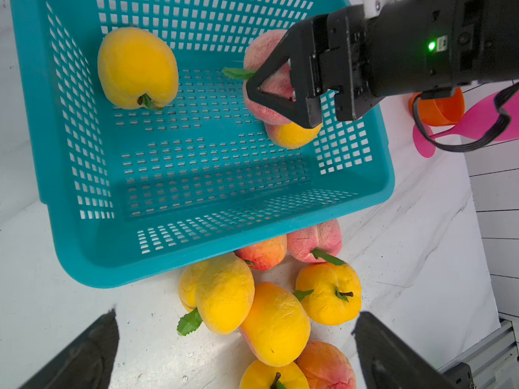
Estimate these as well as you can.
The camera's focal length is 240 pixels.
Vertical direction in the photo, the yellow peach to the turquoise basket near <69, 230>: down.
Centring the turquoise basket near <69, 230> horizontally in the photo means moving it to the right.
Best lateral move for the gripper to line up with the yellow peach: right.
toward the turquoise basket near <69, 230>, the camera-relative depth direction for the yellow peach: closer
